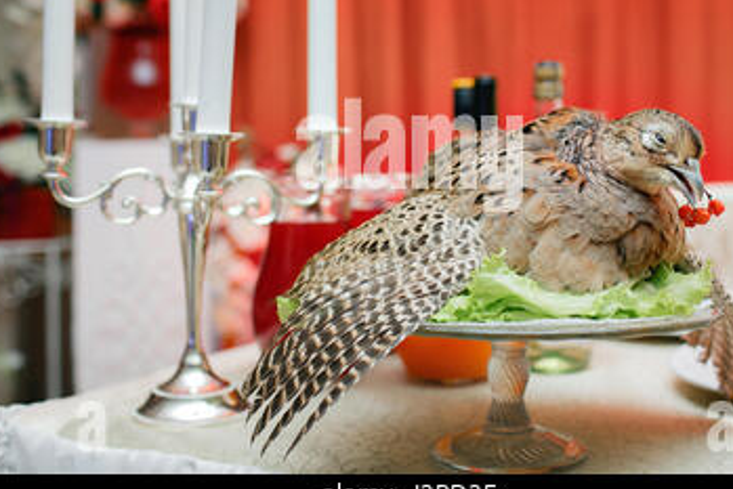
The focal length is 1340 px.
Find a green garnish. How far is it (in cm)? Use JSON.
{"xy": [559, 305], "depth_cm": 87.4}
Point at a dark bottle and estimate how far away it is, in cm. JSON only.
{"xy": [465, 105], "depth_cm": 115.8}
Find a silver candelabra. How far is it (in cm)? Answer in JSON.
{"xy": [194, 231], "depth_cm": 112.1}
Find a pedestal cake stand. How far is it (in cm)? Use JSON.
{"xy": [511, 385], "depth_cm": 99.1}
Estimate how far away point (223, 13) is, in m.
0.993
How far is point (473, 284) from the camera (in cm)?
87.1
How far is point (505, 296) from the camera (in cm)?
87.1
